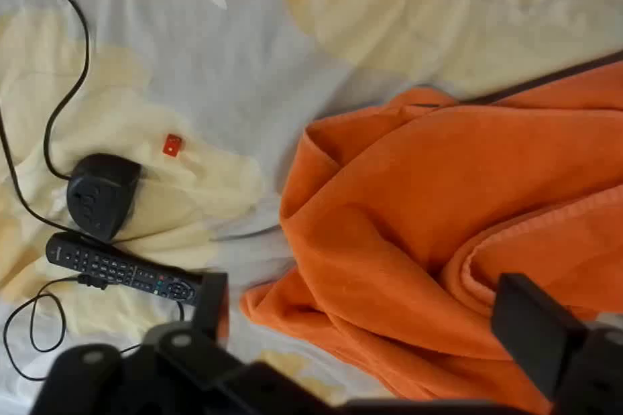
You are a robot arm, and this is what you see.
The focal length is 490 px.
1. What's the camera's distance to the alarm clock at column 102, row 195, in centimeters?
The alarm clock at column 102, row 195 sits about 52.6 cm away.
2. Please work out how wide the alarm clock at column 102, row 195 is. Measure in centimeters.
About 7.1 cm.
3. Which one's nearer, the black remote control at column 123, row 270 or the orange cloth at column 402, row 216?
It's the orange cloth.
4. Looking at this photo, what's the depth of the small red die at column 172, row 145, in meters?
I'd estimate 0.498 m.
